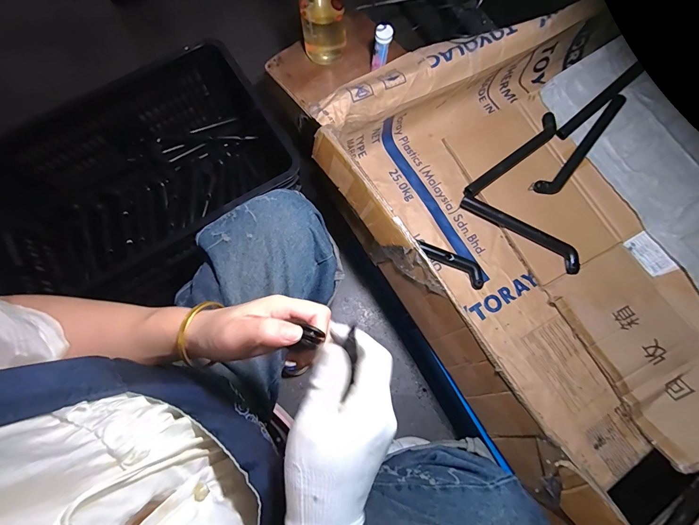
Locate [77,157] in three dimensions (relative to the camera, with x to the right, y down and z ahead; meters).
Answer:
(-0.622, -0.239, 0.793)

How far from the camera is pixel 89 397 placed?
8.81 inches

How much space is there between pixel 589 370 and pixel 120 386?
69.6 centimetres

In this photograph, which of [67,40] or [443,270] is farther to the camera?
[67,40]

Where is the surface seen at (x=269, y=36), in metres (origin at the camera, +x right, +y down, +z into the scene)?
(-0.288, -0.814, 1.250)

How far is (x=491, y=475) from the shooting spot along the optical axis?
1.370ft

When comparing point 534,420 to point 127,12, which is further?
point 127,12

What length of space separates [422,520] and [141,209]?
0.76m

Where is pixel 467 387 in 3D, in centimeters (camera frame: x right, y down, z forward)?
(19.8, 20.9, 58.2)

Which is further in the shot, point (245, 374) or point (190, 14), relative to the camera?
point (190, 14)

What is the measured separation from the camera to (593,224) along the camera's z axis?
667 millimetres

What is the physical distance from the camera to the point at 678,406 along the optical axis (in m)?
0.57

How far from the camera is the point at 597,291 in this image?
63.5 cm

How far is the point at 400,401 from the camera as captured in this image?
824mm

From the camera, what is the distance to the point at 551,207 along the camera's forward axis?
68.7cm

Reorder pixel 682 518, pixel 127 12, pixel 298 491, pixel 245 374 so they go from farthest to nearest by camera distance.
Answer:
1. pixel 127 12
2. pixel 682 518
3. pixel 245 374
4. pixel 298 491

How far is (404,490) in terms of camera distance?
0.43 metres

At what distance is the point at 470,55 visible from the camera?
0.62 m

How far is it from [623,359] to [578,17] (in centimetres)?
62.0

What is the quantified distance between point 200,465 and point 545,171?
0.74 m

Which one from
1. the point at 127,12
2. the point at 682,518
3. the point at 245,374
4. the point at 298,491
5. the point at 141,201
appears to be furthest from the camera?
the point at 127,12

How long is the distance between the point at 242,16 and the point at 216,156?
69.5 centimetres

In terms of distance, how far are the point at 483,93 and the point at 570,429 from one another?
0.67m
